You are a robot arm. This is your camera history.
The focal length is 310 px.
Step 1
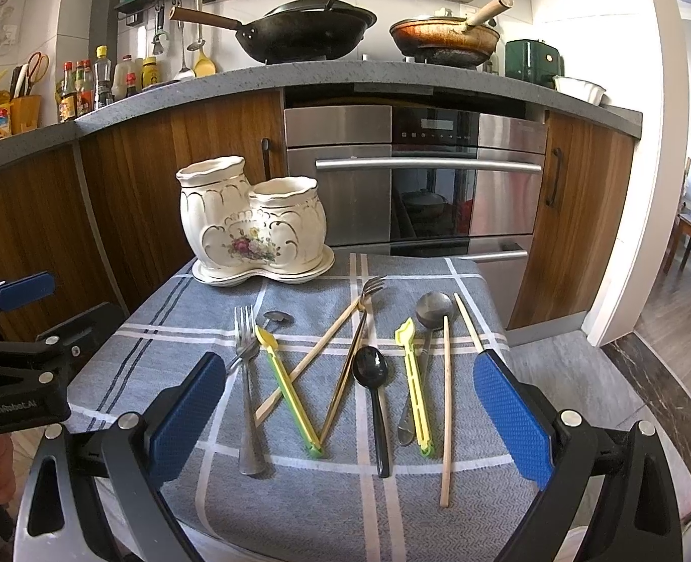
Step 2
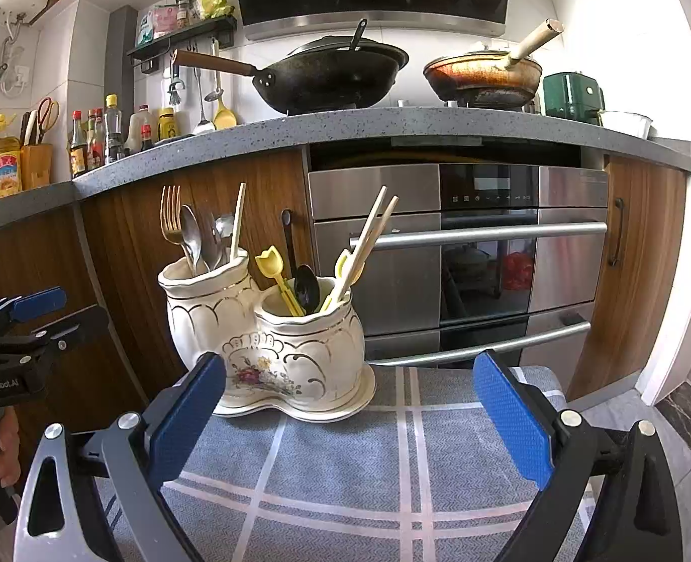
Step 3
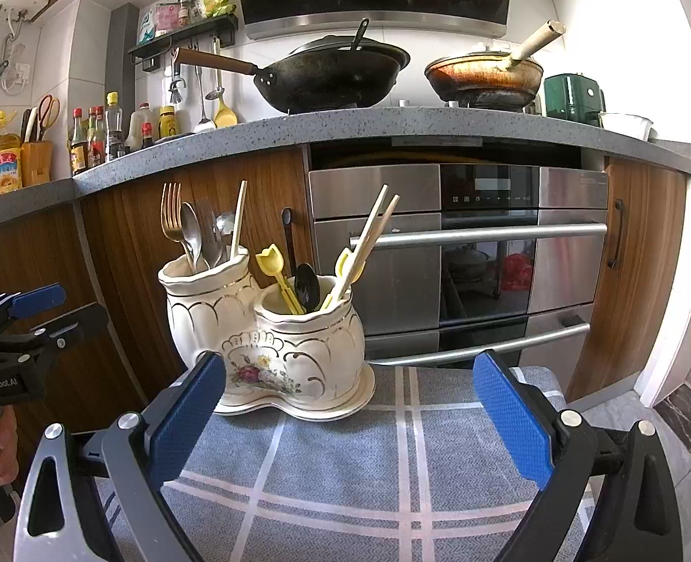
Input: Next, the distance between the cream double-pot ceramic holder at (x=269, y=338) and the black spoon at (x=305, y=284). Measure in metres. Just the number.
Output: 0.061
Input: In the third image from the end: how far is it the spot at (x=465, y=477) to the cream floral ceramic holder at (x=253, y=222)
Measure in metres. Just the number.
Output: 0.312
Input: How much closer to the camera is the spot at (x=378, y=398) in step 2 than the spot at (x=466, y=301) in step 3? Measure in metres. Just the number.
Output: 0.233
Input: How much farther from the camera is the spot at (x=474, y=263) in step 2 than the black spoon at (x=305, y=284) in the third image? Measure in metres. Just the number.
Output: 0.228
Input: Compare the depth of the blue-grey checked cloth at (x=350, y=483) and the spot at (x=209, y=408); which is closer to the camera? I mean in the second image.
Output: spot at (x=209, y=408)
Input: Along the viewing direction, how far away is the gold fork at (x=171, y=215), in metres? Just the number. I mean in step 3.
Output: 0.263
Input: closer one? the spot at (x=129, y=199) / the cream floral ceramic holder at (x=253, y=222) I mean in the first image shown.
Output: cream floral ceramic holder at (x=253, y=222)
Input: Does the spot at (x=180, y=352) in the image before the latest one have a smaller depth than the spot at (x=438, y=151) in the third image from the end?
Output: Yes
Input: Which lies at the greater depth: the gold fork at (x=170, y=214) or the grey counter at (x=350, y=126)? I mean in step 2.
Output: grey counter
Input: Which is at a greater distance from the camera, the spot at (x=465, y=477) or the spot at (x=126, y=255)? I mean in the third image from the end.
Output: spot at (x=126, y=255)
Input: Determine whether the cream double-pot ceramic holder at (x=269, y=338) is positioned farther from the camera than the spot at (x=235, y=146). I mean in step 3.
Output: No
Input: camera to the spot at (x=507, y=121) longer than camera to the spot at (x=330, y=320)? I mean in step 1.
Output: Yes
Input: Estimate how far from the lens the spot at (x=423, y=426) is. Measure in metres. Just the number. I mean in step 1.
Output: 0.195
